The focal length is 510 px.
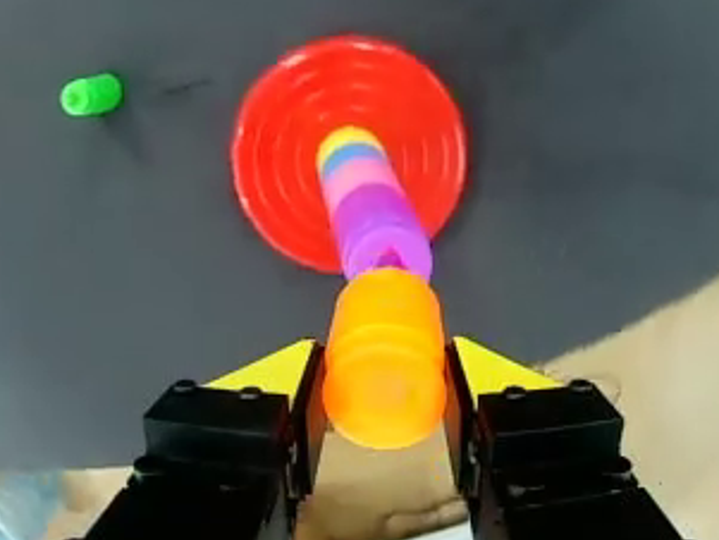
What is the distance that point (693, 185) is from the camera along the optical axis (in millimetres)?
398

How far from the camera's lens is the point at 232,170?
13.82 inches

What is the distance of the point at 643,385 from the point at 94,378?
1425mm

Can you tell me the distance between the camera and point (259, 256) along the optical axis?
396mm

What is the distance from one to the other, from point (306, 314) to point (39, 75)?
29.8 cm

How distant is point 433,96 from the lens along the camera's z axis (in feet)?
1.101

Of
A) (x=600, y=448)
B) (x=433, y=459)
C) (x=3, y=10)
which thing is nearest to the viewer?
(x=600, y=448)

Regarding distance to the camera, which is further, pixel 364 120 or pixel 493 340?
pixel 493 340

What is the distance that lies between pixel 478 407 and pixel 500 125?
1.049ft

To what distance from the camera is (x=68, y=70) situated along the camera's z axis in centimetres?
33.0

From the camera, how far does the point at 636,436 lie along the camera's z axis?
140.8 centimetres

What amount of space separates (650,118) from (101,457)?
2.123 feet

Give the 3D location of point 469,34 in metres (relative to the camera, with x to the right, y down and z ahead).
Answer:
(0.081, -0.172, 0.338)

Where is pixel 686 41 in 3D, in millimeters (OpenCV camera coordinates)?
(289, -189, 343)

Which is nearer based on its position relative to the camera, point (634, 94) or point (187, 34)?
point (187, 34)

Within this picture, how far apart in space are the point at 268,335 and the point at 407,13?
0.282 m

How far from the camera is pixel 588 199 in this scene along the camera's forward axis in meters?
0.395

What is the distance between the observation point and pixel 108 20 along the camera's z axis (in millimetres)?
318

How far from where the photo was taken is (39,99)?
337 millimetres

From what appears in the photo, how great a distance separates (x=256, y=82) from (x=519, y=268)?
260mm

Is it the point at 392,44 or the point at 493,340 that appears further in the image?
the point at 493,340

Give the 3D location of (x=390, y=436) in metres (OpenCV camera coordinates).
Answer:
(0.006, 0.037, 0.109)

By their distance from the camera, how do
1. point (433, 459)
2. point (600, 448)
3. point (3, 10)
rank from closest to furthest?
point (600, 448) → point (3, 10) → point (433, 459)
